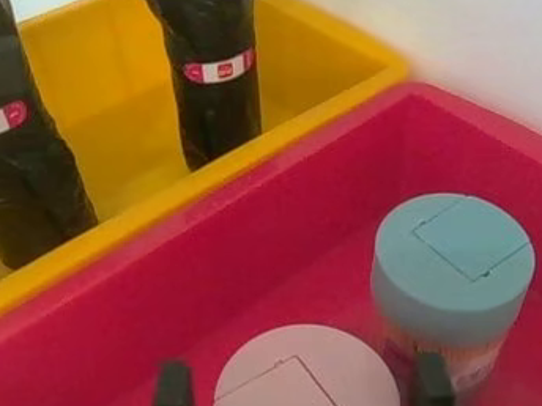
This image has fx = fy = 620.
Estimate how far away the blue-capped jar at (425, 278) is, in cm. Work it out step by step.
Actual span: about 4.5 cm
Opposite edges: (375, 260), (517, 313)
Apparent span = sqrt((517 - 375)^2 + (313 - 260)^2) = 152 px
Distance from the camera = focal length * actual span / apparent span = 620 * 4.5 / 152 = 18.4 cm
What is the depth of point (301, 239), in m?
0.281
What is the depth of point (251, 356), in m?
0.172
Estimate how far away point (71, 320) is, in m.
0.211
